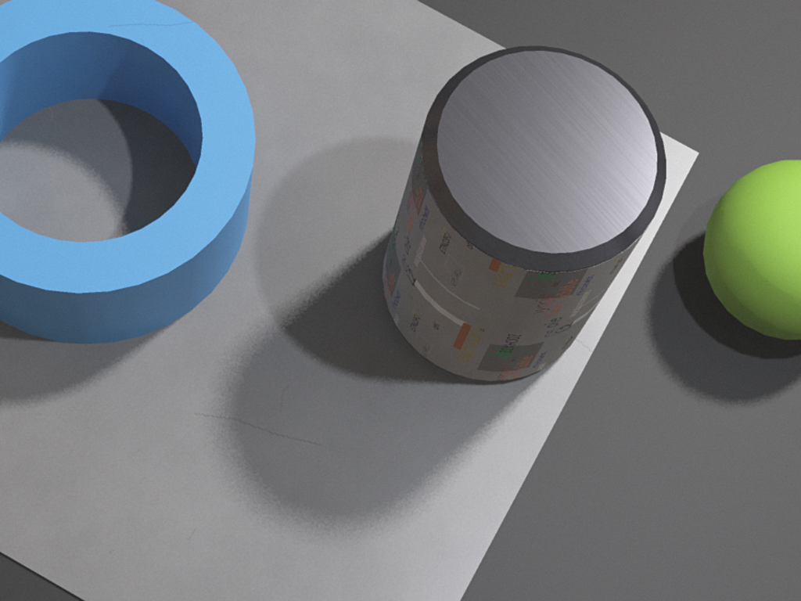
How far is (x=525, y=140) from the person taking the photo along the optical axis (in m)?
0.503

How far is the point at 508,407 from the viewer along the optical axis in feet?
1.936

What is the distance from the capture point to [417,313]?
56.4 cm

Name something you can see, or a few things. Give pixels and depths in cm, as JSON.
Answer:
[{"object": "can", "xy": [520, 210], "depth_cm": 49.5}]

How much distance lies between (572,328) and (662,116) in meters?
0.120

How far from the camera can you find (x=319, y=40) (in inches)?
24.89

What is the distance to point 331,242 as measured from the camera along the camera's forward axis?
0.604 metres

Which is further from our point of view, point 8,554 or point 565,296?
point 8,554

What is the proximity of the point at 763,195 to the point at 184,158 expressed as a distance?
0.665 feet

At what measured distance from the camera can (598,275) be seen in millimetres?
508

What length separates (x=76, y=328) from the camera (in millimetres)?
565

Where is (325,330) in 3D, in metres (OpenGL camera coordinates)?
(-0.026, -0.010, -0.592)

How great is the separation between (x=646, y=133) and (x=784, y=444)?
0.148 metres

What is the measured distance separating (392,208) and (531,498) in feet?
0.377

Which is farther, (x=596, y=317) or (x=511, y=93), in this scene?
(x=596, y=317)

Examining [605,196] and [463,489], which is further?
[463,489]

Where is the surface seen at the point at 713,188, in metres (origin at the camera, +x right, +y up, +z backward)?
(0.116, 0.041, -0.632)

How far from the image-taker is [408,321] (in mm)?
576
